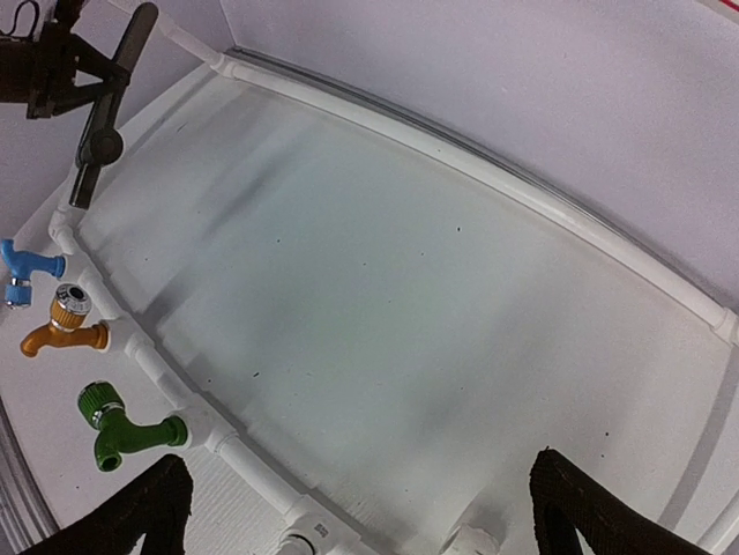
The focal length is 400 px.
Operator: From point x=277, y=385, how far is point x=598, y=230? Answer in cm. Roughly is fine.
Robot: 39 centimeters.
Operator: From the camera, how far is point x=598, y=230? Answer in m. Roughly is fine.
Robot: 0.40 meters.
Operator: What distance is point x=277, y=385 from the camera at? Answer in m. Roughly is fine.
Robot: 0.38 meters.
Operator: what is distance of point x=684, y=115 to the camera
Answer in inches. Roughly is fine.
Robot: 11 inches.
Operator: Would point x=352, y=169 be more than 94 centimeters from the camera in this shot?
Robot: Nope.
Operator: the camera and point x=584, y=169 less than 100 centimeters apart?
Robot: Yep.
